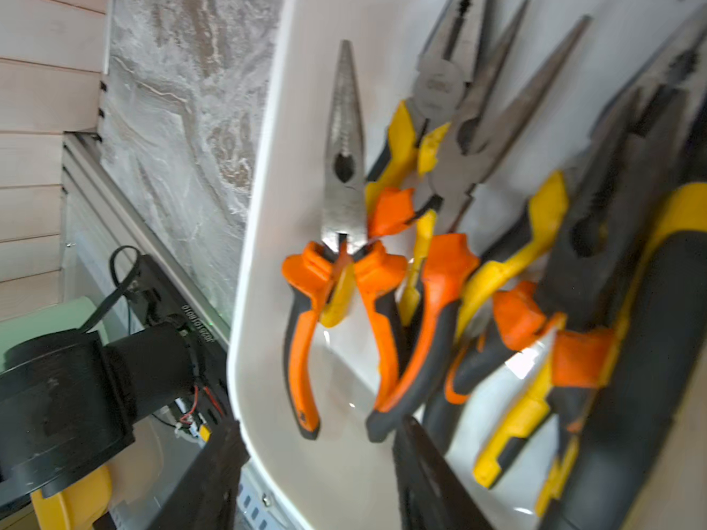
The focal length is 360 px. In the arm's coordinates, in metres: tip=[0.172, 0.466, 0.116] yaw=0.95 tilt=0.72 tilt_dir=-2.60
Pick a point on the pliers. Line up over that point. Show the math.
Pliers: at (447, 60)
Spot straight below the gripper: (424, 346)
Error right in the image ~ -0.006 m, ignoring height (the point only appears right of the landing spot because of the viewpoint)
Error up in the image ~ 0.103 m
Image right, in the arm's axes = (cos(yaw), sin(yaw)) = (cos(0.95), sin(0.95)) = (0.582, 0.813)
Image up, in the arm's axes = (-sin(yaw), cos(yaw)) = (-0.813, 0.582)
Move = error right * image right + error up * image up = -0.006 * (0.582, 0.813) + 0.103 * (-0.813, 0.582) = (-0.087, 0.055) m
Target = tip + move = (0.172, 0.466) + (-0.087, 0.055) = (0.085, 0.521) m
Distance to move = sqrt((-0.087)**2 + 0.055**2) = 0.103 m
Lined up to begin with (within 0.02 m)? 0.103 >= 0.02, so no
